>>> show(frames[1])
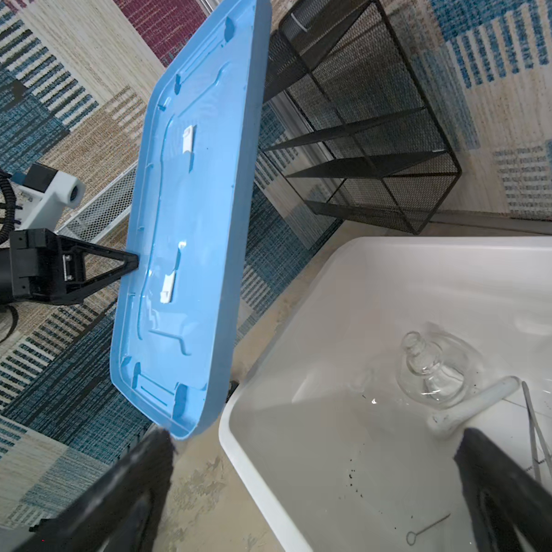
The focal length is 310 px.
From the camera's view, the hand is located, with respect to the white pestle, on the left.
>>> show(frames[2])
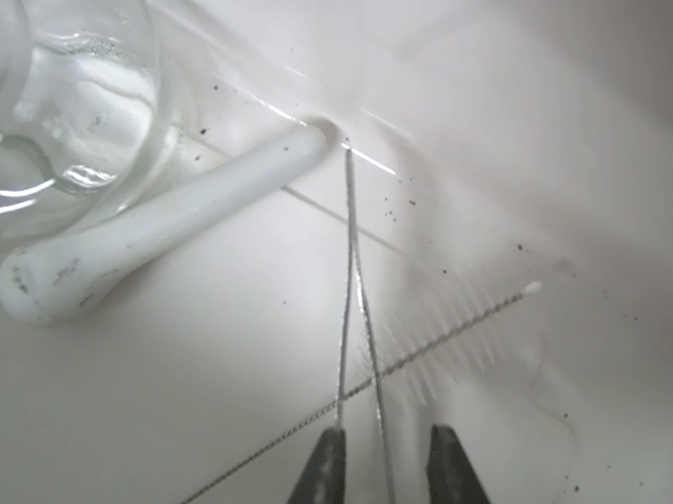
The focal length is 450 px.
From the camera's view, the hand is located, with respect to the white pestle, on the right.
